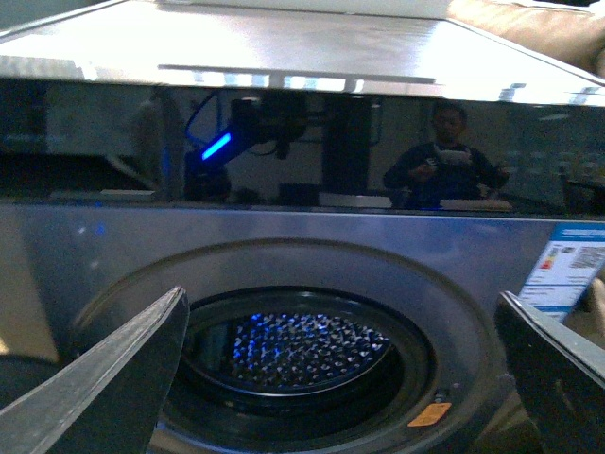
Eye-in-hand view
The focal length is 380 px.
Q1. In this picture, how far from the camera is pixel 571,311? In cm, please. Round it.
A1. 39

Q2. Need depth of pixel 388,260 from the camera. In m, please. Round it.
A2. 0.34

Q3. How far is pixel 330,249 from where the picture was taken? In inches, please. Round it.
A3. 13

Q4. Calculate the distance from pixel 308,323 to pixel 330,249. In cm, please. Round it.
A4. 41

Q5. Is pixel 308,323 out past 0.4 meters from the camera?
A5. yes

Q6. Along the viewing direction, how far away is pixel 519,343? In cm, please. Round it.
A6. 9

